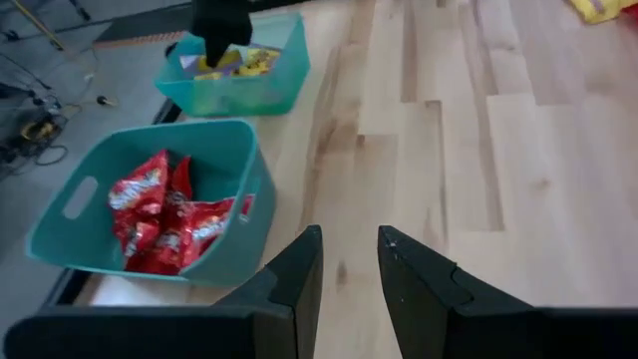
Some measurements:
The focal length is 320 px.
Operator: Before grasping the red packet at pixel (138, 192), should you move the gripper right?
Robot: no
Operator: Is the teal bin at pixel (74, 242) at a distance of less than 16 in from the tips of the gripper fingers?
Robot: yes
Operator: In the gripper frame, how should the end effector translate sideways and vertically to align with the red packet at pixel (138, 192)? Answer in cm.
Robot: You'd move 19.6 cm left and 6.5 cm down.
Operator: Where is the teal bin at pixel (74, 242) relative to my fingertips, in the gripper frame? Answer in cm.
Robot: You'd move 25.0 cm left, 10.5 cm down and 17.3 cm forward.
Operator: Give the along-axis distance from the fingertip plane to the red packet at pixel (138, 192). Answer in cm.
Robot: Looks like 20.4 cm.
